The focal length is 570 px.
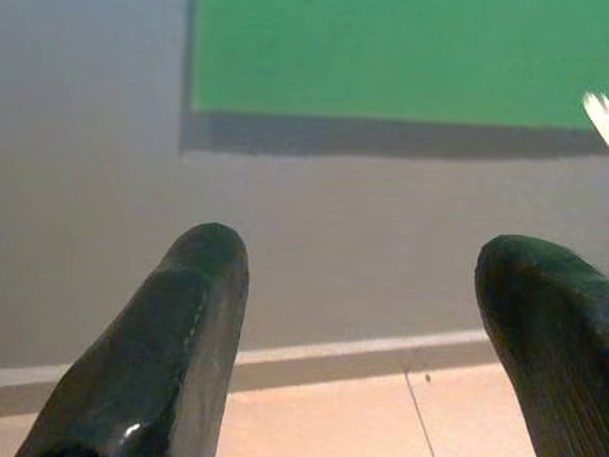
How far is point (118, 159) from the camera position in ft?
1.839

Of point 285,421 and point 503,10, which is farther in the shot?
point 285,421

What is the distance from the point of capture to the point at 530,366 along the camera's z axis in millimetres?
81

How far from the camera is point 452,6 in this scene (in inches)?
19.17

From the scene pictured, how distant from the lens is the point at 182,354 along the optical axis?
64 mm

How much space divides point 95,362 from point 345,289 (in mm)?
751

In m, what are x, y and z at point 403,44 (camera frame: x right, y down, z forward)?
(0.090, -0.167, 0.506)

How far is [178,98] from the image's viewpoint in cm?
52.1

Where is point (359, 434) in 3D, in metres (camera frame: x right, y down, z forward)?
(0.086, 0.324, 0.889)

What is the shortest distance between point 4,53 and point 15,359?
18.79 inches

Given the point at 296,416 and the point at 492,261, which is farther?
the point at 296,416

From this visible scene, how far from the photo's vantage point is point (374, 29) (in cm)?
49.0

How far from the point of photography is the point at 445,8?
488 millimetres

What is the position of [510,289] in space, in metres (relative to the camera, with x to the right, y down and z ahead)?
(0.032, 0.010, 0.088)

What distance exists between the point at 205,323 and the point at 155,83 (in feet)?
1.553

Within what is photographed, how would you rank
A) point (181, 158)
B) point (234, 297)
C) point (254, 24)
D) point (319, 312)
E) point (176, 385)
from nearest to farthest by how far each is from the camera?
point (176, 385)
point (234, 297)
point (254, 24)
point (181, 158)
point (319, 312)

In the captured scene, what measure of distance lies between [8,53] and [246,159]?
231 mm

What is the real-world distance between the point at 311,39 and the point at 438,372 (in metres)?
0.679

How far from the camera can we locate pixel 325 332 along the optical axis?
87.3 centimetres

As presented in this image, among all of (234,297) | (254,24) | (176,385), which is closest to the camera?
(176,385)

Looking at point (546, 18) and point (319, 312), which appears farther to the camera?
point (319, 312)

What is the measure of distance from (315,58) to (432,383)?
656mm

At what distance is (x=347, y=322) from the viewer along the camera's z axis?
0.866 meters
